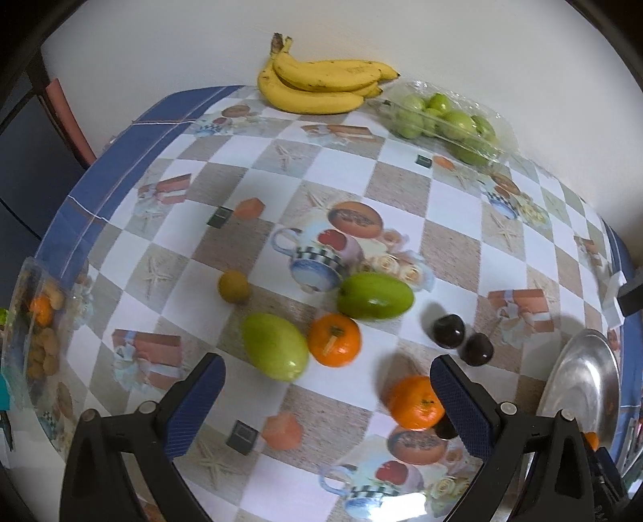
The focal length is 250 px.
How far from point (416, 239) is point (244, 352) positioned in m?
0.18

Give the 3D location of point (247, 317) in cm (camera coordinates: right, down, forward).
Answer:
(-5.1, 3.9, 16.3)

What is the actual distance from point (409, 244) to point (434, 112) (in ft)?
0.73

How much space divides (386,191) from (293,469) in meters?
0.27

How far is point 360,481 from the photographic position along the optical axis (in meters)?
0.12

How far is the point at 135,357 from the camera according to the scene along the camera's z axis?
167mm

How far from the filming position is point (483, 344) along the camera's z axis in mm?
156

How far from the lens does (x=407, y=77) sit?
1.003ft

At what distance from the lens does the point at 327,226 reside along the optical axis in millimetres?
225

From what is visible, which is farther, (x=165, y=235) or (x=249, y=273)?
(x=165, y=235)

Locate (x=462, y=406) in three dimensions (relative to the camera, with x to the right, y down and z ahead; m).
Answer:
(0.053, 0.053, 0.069)

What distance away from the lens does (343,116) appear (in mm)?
324

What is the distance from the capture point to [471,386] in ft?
0.23

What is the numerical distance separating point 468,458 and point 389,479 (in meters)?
0.07

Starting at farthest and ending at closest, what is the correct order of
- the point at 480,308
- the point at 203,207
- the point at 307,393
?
the point at 203,207 > the point at 480,308 > the point at 307,393

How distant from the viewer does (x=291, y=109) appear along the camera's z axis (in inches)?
12.57

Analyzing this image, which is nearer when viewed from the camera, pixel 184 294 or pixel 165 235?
pixel 184 294

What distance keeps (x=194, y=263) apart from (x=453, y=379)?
0.22 metres

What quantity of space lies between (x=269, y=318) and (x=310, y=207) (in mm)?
121

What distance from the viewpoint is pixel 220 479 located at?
12.3cm

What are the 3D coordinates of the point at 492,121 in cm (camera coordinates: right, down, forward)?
(27.1, -23.5, 28.1)

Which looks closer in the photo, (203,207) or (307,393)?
(307,393)

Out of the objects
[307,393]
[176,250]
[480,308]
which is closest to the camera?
[307,393]
